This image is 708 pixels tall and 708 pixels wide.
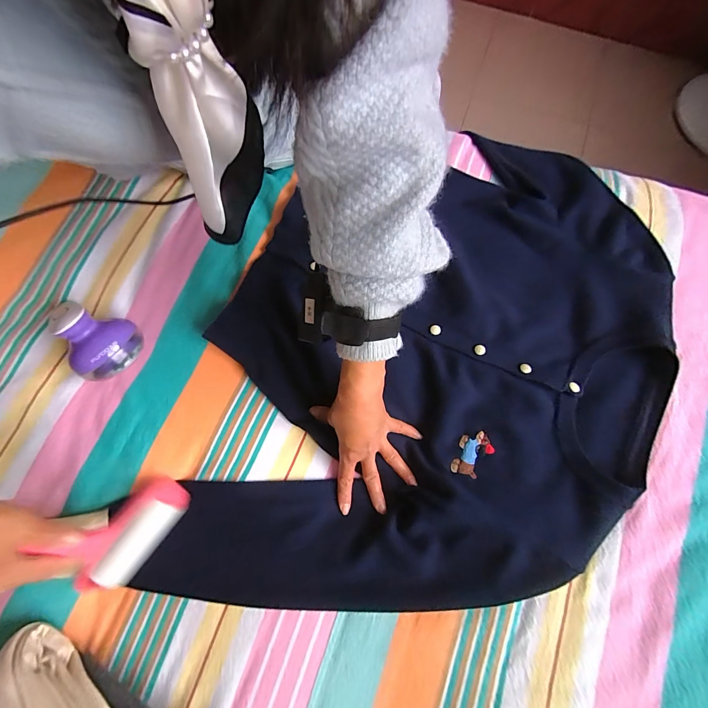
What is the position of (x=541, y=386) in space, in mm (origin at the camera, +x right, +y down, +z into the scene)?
(231, 39, 416)

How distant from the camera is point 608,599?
36.6 centimetres

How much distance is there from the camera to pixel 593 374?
0.415 meters

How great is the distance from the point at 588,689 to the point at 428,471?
25.7 cm

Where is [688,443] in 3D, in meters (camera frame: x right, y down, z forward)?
(0.397, 0.106, 0.401)

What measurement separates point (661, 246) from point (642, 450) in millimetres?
269

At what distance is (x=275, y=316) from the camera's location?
0.439m

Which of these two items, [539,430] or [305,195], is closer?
[305,195]

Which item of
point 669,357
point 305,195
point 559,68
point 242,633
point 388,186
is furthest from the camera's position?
point 559,68

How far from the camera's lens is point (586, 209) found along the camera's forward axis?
459 millimetres

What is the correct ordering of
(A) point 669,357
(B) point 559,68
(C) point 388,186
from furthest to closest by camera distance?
1. (B) point 559,68
2. (A) point 669,357
3. (C) point 388,186

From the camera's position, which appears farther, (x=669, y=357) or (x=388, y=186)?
(x=669, y=357)

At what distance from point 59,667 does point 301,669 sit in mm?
232

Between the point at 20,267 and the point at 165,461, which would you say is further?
the point at 20,267

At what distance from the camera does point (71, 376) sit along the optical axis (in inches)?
16.78

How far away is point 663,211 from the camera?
1.566ft

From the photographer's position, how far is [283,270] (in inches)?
17.77

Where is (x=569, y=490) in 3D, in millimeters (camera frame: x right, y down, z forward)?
(247, 156, 388)

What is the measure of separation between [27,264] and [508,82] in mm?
1604

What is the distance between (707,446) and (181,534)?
25.11 inches

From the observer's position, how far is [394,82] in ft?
0.661

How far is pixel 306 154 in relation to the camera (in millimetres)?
228

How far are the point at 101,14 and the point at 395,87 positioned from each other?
166 mm
